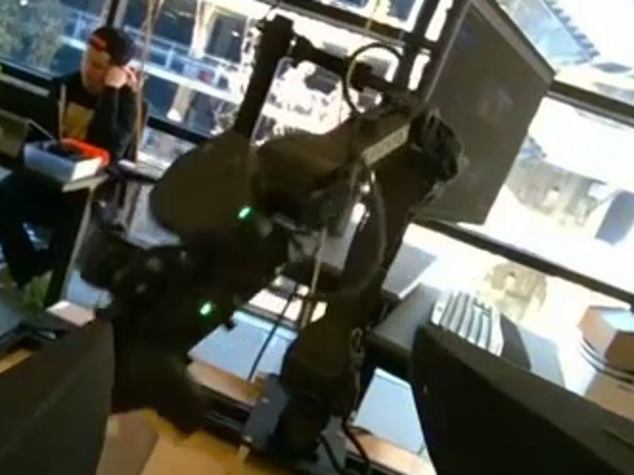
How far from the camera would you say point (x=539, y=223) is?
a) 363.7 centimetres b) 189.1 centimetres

a) 363.7 centimetres

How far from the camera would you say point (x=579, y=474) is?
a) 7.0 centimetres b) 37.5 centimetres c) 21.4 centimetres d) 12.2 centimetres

a) 7.0 centimetres

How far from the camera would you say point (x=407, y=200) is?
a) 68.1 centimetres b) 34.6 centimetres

a) 68.1 centimetres

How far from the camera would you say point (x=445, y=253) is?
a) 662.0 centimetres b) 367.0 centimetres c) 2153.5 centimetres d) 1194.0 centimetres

b) 367.0 centimetres

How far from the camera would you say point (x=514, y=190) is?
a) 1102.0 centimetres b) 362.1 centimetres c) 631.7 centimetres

b) 362.1 centimetres

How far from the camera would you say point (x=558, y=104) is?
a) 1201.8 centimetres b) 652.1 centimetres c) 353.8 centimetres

c) 353.8 centimetres

